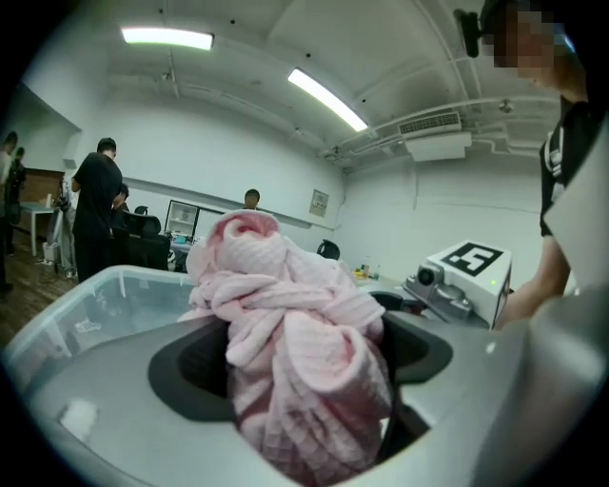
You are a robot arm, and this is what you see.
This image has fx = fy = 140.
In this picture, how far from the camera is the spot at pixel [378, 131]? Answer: 2006mm
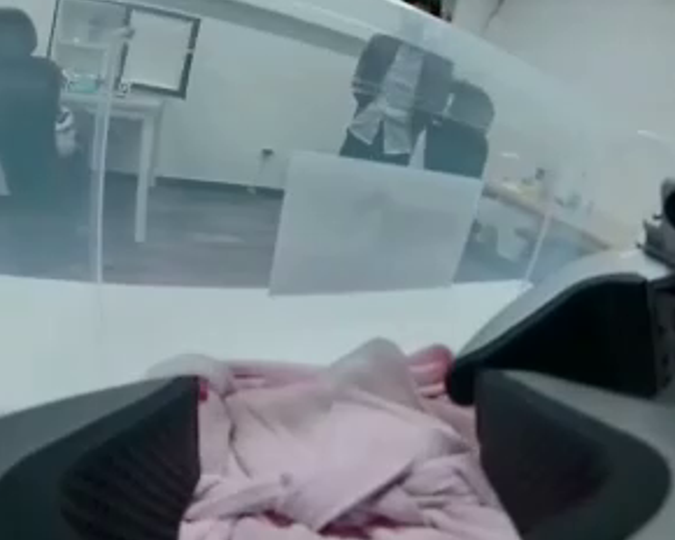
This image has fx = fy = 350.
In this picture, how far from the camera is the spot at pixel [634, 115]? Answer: 1720mm
